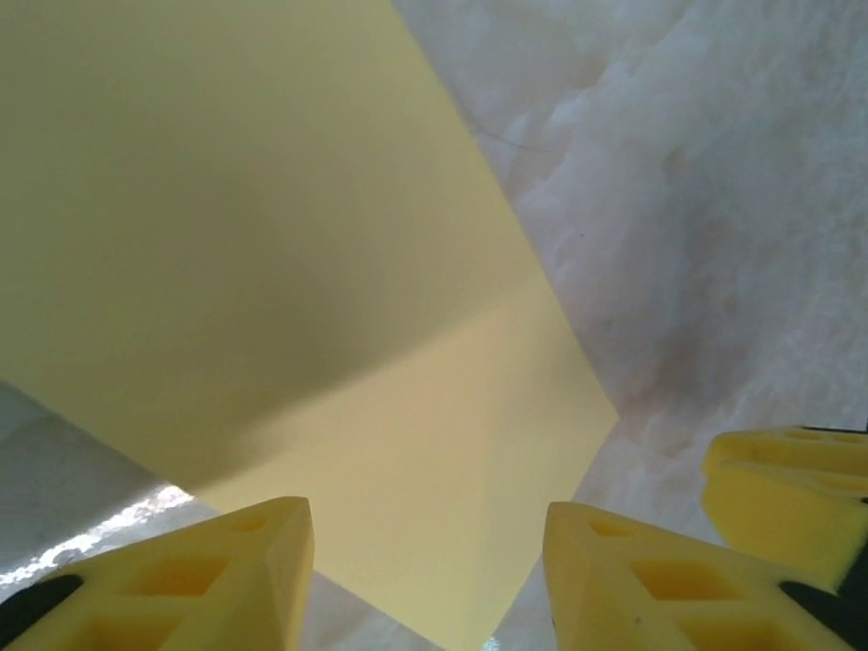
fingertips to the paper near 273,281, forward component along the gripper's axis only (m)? 0.030 meters
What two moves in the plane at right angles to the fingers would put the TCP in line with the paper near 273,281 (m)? 0.031 meters left, 0.034 meters up
